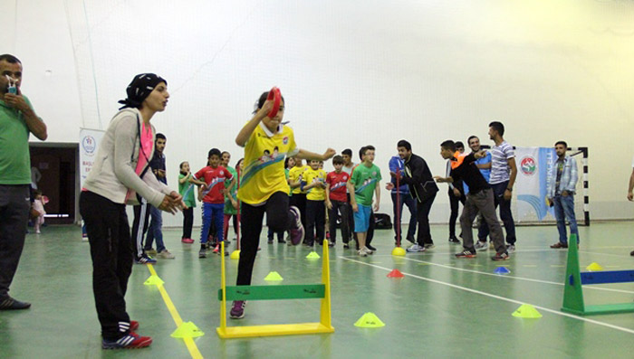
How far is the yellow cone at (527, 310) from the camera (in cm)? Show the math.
Edges: (511, 314), (541, 314)
Real span ≈ 23.2 cm
Span in pixels = 541 - 511 = 30 px
Focal length ≈ 530 px
Distance = focal length · real span / span in pixels = 530 · 23.2 / 30 = 409.9 cm
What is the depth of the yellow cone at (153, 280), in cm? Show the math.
Edges: (144, 281), (164, 282)
Real span ≈ 21.3 cm
Span in pixels = √((164 - 144)² + (282 - 281)²) = 20 px
Distance = focal length · real span / span in pixels = 530 · 21.3 / 20 = 564.5 cm
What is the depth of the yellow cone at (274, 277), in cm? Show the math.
Edges: (264, 278), (283, 279)
Real span ≈ 22.3 cm
Span in pixels = √((283 - 264)² + (279 - 278)²) = 19 px
Distance = focal length · real span / span in pixels = 530 · 22.3 / 19 = 622.1 cm
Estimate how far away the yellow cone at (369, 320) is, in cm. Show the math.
Edges: (353, 324), (385, 324)
Real span ≈ 22.9 cm
Span in pixels = 385 - 353 = 32 px
Distance = focal length · real span / span in pixels = 530 · 22.9 / 32 = 379.3 cm
